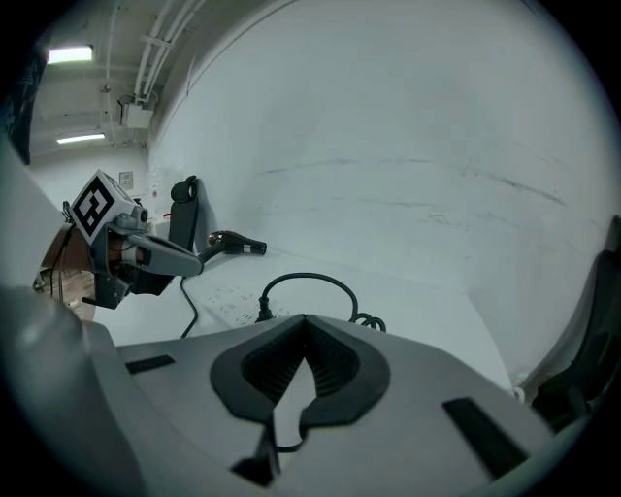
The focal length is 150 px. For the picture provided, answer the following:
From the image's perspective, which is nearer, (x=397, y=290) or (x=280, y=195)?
(x=397, y=290)

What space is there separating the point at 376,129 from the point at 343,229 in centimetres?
29.0

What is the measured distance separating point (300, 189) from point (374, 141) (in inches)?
10.22

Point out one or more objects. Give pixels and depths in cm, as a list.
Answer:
- plug [263, 311]: 17.4 cm

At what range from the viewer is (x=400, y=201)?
328 mm

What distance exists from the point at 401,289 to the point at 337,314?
19.2 centimetres

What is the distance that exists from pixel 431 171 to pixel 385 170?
0.113 meters

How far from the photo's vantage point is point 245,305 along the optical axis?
23.1cm

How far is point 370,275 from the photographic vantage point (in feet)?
1.310

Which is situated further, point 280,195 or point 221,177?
point 221,177

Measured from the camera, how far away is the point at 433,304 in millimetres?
263

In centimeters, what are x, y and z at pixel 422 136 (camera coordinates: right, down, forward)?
(27.4, -26.2, 25.6)

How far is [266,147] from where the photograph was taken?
1.595 ft

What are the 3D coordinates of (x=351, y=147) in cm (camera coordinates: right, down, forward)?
(11.5, -26.5, 35.0)

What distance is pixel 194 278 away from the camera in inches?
13.60

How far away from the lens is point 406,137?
277mm

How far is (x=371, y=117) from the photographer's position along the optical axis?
30.1cm

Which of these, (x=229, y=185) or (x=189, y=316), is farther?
(x=229, y=185)
